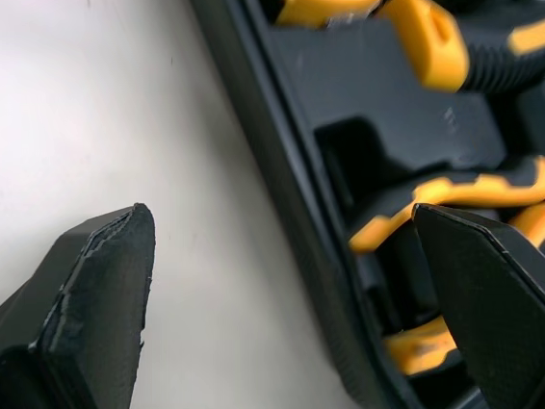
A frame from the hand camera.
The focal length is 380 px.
depth reading for the point at (254, 91) ... 4.1 in
camera depth of the point at (521, 210) ... 5.1 in
Euclidean the point at (521, 210)–the point at (254, 91) ... 3.9 in
distance from camera to the point at (218, 0) ... 4.1 in
the point at (267, 391) z distance from camera ... 4.5 in
